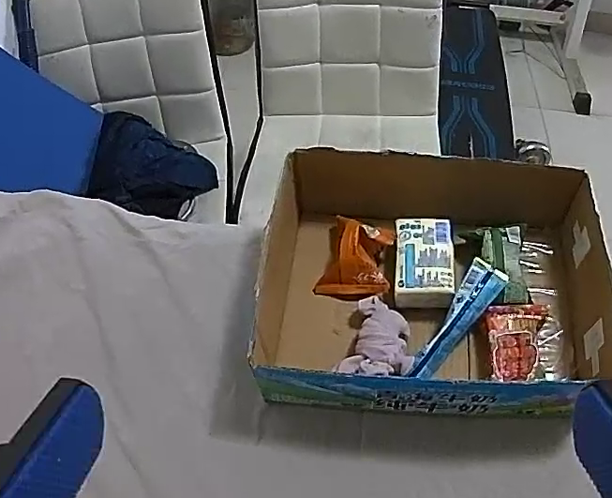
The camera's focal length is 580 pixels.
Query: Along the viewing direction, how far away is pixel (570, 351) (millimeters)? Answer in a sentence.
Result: From the viewpoint of this photo, pixel (570, 351) is 543mm away.
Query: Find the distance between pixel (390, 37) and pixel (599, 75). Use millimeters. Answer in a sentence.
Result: The distance of pixel (390, 37) from pixel (599, 75) is about 1325mm.
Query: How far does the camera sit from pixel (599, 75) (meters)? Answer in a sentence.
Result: Along the camera's viewing axis, pixel (599, 75) is 1.958m out.
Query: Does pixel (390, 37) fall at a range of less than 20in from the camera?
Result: No.
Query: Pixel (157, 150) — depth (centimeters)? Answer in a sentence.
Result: From the viewpoint of this photo, pixel (157, 150) is 110.0cm away.
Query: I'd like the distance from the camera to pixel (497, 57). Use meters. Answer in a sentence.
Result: The camera sees pixel (497, 57) at a depth of 1.717m.
